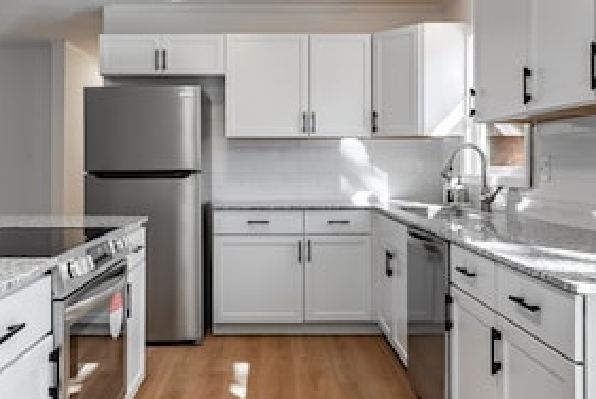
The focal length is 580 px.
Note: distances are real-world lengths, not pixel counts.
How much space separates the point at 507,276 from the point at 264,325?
8.18 ft

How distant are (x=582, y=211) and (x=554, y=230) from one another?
0.17 m

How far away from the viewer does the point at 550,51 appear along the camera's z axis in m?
2.09

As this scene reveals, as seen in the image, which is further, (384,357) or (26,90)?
(26,90)

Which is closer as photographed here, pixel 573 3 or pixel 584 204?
pixel 573 3

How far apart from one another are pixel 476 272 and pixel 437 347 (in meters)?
0.53

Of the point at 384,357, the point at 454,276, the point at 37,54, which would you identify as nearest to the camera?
the point at 454,276

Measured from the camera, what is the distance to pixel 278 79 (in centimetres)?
414

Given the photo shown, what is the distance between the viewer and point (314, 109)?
4172mm

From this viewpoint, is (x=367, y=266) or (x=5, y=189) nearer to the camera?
(x=367, y=266)

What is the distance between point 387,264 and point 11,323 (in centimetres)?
251

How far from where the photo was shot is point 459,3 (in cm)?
417

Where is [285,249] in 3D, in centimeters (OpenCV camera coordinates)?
(-10, 33, 400)

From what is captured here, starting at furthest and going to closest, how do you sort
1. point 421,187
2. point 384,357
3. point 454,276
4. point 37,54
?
point 37,54 > point 421,187 > point 384,357 > point 454,276

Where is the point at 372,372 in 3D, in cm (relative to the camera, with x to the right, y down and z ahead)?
(40, 95, 332)

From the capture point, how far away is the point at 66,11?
4.64 m

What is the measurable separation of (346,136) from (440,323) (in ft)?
6.87

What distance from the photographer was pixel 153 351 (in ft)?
12.1

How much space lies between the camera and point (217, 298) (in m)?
3.98

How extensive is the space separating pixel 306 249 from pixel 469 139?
4.33 ft

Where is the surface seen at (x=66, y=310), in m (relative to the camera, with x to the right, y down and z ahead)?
(-0.65, 0.31, 1.64)

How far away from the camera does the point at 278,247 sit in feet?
13.1

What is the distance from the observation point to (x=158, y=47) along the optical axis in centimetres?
410
